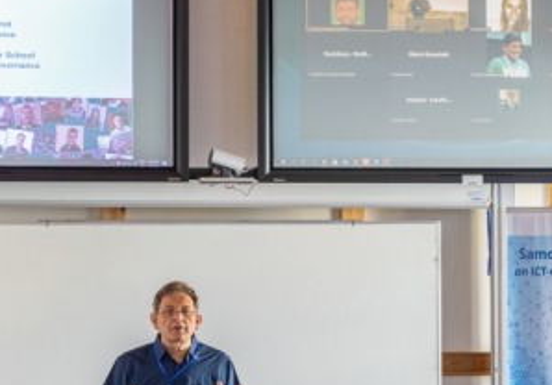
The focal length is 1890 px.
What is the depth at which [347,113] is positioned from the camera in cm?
928

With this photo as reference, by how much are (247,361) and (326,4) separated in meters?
1.84

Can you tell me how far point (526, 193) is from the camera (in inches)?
390

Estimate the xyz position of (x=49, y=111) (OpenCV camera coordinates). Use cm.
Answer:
(-109, -39, 914)

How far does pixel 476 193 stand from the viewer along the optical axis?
978cm

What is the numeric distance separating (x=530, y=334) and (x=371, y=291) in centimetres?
86

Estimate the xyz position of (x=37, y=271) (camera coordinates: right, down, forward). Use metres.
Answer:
(-1.18, 0.39, 9.40)

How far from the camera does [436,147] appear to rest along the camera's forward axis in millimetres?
9319

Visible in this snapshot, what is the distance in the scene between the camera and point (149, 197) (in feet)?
31.4

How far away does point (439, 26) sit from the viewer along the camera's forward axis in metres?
9.37

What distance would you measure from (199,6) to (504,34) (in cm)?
156

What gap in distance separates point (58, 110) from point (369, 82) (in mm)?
1522

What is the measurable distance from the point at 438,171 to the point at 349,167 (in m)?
0.44

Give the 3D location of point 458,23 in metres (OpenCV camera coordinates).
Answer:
(0.91, -0.84, 9.38)

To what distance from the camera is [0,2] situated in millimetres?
9167

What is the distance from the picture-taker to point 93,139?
9.13 meters

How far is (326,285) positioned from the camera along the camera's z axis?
958cm

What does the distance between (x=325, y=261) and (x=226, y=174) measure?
69 cm
